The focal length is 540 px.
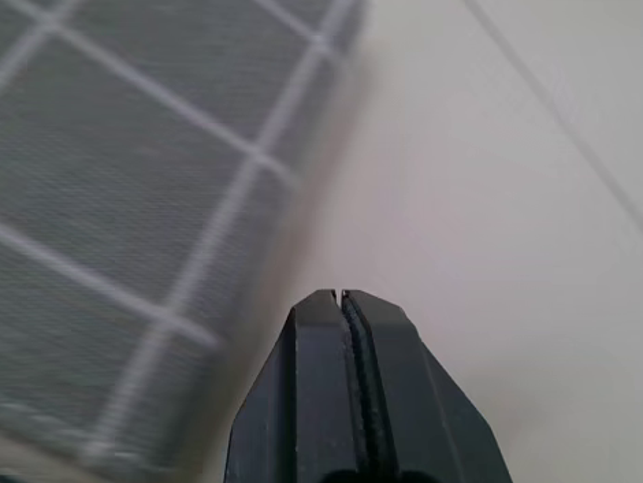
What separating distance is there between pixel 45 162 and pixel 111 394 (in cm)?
4.0

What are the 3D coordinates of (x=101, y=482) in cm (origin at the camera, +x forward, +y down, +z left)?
(7.5, 3.5, 3.2)

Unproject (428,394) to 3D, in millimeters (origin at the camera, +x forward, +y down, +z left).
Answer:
(66, 19, -13)

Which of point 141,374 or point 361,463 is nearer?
point 361,463

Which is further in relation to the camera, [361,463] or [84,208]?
[84,208]

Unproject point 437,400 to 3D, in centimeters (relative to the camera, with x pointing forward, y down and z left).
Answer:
(6.6, 1.9, -1.4)

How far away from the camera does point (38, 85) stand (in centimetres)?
9.3

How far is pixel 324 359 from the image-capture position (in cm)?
6.9

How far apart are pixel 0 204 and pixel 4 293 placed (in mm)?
15

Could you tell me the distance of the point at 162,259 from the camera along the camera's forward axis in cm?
8.8

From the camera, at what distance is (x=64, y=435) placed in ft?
0.243

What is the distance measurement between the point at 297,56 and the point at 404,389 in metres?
0.088

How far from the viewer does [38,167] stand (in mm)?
86

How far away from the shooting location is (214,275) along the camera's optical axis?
3.67 inches

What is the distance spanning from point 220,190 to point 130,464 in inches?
1.97

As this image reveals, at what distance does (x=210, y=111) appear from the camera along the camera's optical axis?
0.108 meters

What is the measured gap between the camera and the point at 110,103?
98 millimetres

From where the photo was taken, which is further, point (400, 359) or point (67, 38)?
point (67, 38)

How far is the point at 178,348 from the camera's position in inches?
3.30

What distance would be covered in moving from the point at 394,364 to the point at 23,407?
5.3cm

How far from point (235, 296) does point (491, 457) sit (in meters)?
0.051
